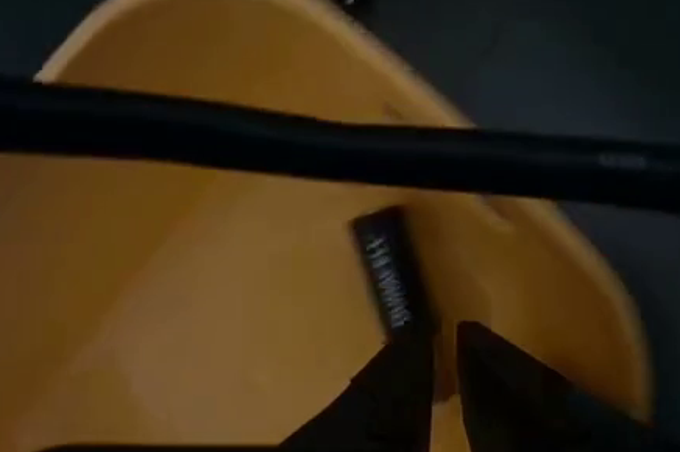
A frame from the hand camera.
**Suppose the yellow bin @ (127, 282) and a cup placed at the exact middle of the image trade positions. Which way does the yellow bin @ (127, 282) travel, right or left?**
Right

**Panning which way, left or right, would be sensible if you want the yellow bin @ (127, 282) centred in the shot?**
Left

